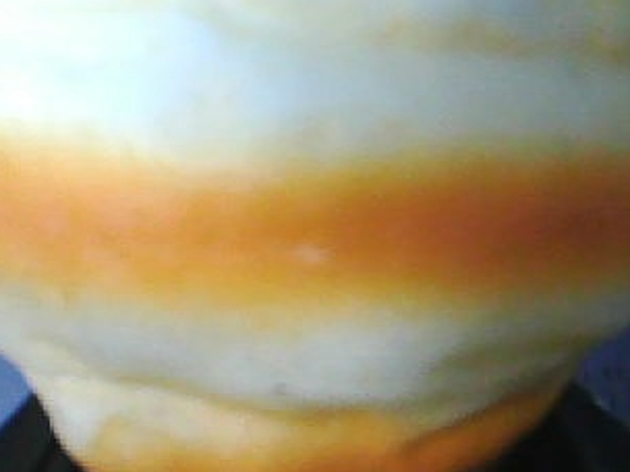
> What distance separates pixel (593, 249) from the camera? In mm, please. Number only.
80
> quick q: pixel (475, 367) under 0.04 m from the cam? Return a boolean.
False
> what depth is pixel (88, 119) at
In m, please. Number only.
0.071
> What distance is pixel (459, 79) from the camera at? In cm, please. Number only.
7.3
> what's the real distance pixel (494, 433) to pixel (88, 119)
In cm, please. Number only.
4.3
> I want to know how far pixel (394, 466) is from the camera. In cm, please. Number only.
8.5
